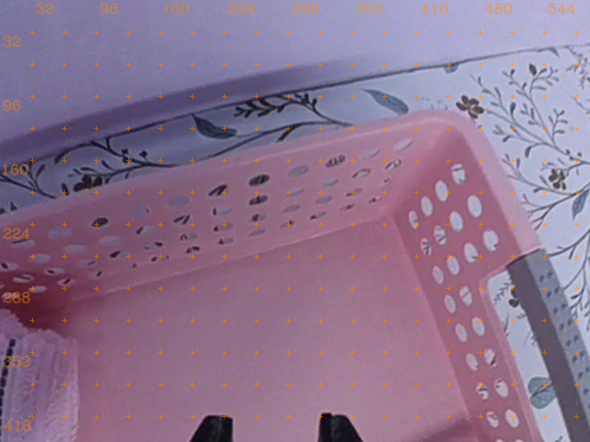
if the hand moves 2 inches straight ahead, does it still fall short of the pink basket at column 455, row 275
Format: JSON {"estimate": true}
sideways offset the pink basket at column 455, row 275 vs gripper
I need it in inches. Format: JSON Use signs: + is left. {"left_in": -3.1}
